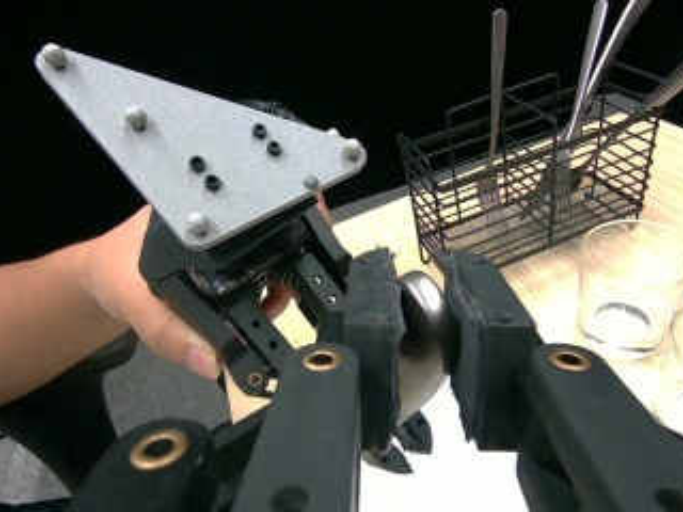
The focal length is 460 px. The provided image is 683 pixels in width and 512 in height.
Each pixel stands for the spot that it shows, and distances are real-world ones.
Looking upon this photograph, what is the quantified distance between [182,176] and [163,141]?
1.1 cm

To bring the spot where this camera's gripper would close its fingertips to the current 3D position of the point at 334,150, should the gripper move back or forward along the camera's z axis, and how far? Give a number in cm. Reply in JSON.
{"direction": "forward", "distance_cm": 3.1}

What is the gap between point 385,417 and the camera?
76 millimetres

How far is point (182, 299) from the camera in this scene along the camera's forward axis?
0.577 feet

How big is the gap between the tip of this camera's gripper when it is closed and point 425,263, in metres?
0.37

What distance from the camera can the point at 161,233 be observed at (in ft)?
0.58

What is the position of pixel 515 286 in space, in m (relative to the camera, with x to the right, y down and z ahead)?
(0.162, 0.029, 0.418)

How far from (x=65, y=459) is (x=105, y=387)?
101.2 centimetres

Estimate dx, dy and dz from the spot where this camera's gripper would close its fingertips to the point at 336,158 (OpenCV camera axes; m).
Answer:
(-0.019, -0.038, 0.030)

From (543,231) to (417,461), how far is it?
0.27 m

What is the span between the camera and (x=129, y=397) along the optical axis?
1.31 m

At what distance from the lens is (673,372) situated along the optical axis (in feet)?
0.83

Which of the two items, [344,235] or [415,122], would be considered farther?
[415,122]

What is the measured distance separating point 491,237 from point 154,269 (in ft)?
1.20

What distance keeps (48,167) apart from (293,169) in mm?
846

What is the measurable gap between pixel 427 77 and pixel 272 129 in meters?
0.98

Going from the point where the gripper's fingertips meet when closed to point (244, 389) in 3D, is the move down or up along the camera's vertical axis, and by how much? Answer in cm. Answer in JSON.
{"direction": "down", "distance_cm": 4.1}

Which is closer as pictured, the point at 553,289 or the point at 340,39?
the point at 553,289

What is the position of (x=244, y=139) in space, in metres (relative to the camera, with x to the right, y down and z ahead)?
(-0.028, -0.034, 0.136)

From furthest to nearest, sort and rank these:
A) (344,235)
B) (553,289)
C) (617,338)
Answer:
(344,235)
(553,289)
(617,338)

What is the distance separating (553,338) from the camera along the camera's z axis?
0.36 metres

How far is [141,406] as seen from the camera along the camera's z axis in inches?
50.16

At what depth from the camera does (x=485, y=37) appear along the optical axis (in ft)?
3.48

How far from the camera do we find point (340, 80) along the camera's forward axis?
948mm

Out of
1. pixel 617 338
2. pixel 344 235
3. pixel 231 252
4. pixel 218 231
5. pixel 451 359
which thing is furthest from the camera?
pixel 344 235

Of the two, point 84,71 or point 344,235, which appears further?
point 344,235

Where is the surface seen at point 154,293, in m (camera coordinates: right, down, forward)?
(-0.072, 0.014, 0.184)
